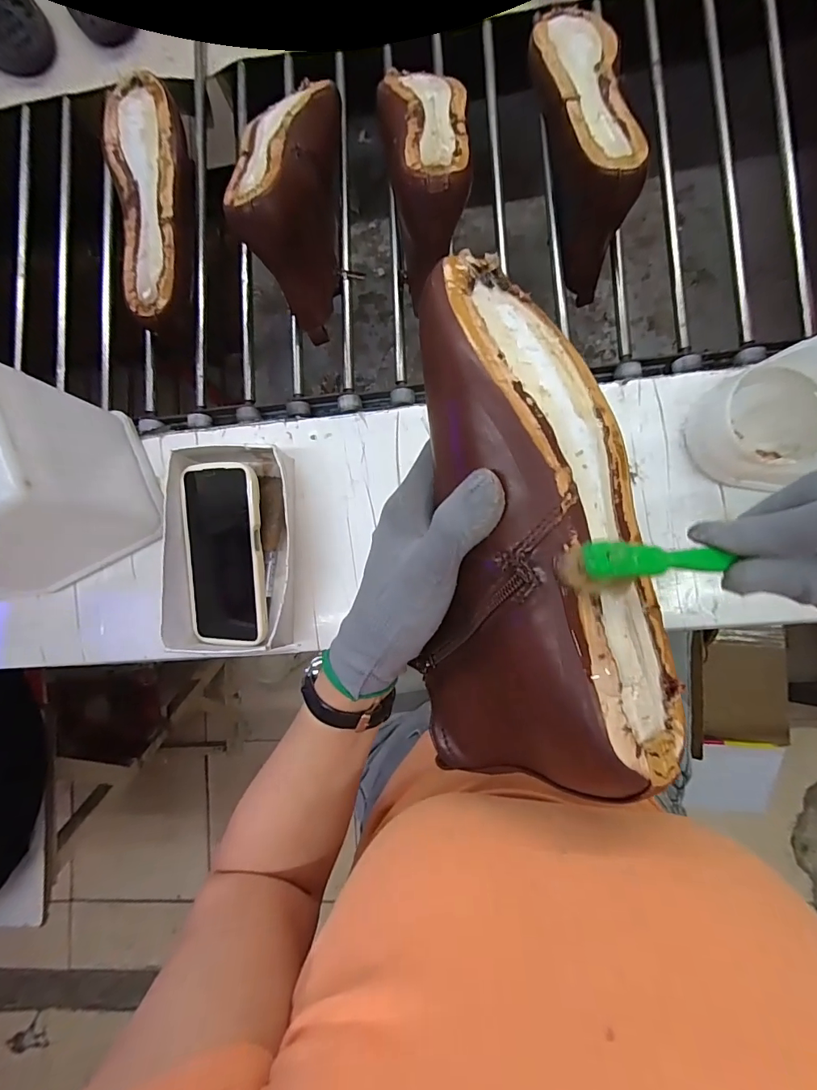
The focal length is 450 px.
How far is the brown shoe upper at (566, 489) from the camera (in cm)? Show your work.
Edge pixels: (465, 252), (576, 794)
True span ~ 26.9 cm
Span in pixels = sqrt((576 - 465)**2 + (794 - 252)**2) = 553 px
Depth = focal length * true span / span in pixels = 450 * 26.9 / 553 = 21.9 cm
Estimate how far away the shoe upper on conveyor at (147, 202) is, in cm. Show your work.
Edge pixels: (134, 74), (172, 330)
True span ~ 28.8 cm
Span in pixels = sqrt((172 - 134)**2 + (330 - 74)**2) = 259 px
Depth = focal length * true span / span in pixels = 450 * 28.8 / 259 = 50.0 cm
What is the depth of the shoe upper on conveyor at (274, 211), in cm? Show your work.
Edge pixels: (317, 81), (315, 345)
True span ~ 27.0 cm
Span in pixels = sqrt((317 - 315)**2 + (345 - 81)**2) = 264 px
Depth = focal length * true span / span in pixels = 450 * 27.0 / 264 = 46.0 cm
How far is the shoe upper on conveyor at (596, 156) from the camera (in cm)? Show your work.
Edge pixels: (544, 13), (592, 301)
True span ~ 29.9 cm
Span in pixels = sqrt((592 - 544)**2 + (301 - 13)**2) = 292 px
Depth = focal length * true span / span in pixels = 450 * 29.9 / 292 = 46.1 cm
